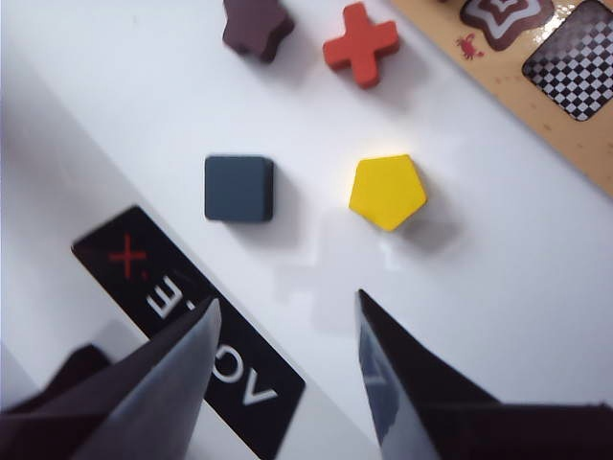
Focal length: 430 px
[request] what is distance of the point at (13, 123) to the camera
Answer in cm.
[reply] 26.5 centimeters.
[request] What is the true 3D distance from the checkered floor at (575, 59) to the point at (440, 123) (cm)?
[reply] 5.7 centimeters.
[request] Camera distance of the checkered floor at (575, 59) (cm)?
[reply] 17.8 centimeters.
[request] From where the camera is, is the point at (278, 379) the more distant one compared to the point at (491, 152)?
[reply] Yes.
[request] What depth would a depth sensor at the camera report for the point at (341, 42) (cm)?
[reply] 19.9 centimeters.
